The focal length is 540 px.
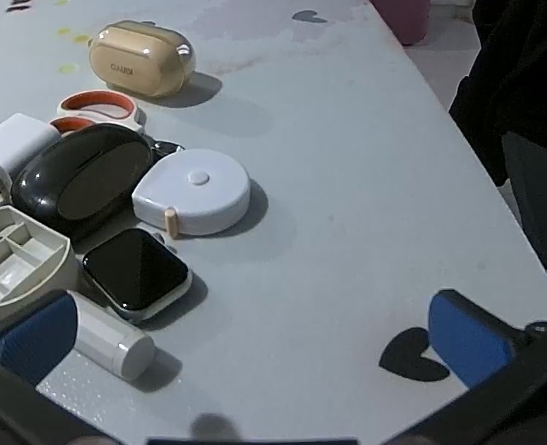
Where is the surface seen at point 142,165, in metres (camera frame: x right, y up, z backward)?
(-0.065, 0.028, -0.265)

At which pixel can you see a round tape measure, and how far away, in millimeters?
[195, 197], 254 millimeters

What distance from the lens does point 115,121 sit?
31.0cm

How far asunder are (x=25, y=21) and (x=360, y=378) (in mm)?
417

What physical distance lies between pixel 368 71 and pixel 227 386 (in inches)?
10.40

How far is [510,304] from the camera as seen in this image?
0.234 metres

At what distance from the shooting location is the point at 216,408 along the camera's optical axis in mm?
195

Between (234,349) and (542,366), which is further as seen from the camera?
(234,349)

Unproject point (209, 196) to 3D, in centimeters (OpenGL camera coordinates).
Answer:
(-3.0, 1.2, -25.5)

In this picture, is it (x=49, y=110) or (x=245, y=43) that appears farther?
(x=245, y=43)

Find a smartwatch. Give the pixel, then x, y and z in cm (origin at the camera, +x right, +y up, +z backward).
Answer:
(137,274), at (-5.7, -2.2, -22.2)

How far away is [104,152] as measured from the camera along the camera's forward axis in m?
0.255

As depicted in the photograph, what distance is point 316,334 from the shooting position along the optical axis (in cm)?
22.2

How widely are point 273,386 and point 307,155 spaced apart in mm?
146

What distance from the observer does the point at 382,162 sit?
307mm

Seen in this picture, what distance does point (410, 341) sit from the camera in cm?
21.9

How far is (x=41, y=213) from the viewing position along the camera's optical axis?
0.765 feet

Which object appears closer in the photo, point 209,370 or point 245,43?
point 209,370

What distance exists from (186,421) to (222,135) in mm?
178
